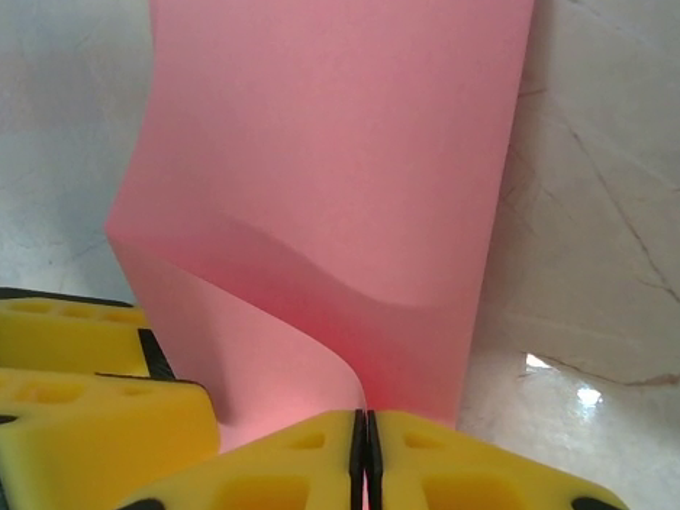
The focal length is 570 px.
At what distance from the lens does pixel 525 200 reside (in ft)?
0.307

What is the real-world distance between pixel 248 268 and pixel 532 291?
0.060m

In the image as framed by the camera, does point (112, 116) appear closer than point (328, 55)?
No

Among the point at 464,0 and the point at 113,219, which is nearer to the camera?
the point at 464,0

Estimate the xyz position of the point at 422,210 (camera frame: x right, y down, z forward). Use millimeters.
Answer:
(15, -8, 103)

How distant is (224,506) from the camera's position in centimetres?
6.8

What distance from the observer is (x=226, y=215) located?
0.426 feet

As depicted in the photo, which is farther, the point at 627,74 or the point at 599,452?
the point at 599,452

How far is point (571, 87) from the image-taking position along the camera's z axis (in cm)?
8.3

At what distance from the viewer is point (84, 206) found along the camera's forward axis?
0.598 ft

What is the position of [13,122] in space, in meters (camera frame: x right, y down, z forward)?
(-0.112, -0.046, 0.195)

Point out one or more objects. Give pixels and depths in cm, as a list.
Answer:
- sheet (348, 92): 10.5 cm

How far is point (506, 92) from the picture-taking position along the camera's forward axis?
8.9cm

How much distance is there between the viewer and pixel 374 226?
11.0 centimetres

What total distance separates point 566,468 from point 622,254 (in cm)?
4.4

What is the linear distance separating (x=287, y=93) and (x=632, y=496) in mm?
98

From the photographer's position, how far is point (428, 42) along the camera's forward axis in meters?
0.093

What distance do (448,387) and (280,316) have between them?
0.122ft
